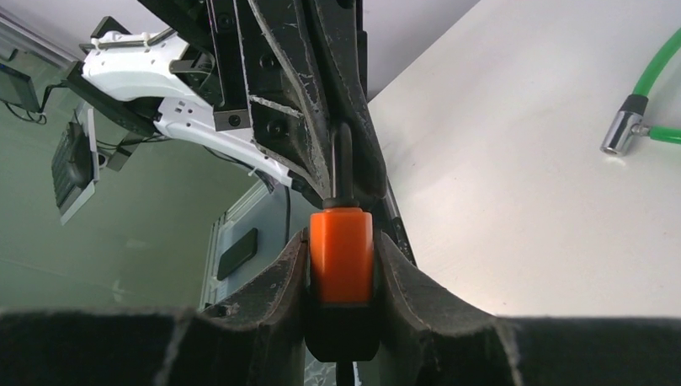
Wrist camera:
1. What's the depth of the lock at (342, 255) in this frame (inches)?
4.3 in
2. closer to camera: pixel (454, 29) or the thin dark key at (344, 163)?
the thin dark key at (344, 163)
3. Taking depth into account, what's the distance between the thin dark key at (344, 163) and the lock at (342, 255) (inches)?
1.1 in
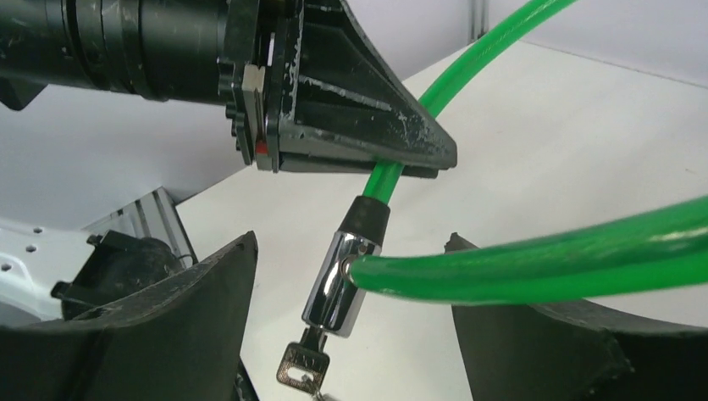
4. What's the depth of the black collar at (370, 219) in this frame (inches)?
5.9 in
5. closer to camera: pixel (600, 91) or the chrome lock cylinder at (339, 280)?
the chrome lock cylinder at (339, 280)
6. Taking depth into account, what's the distance between pixel (99, 86) and the black collar at (370, 219) (inches)?
4.9 in
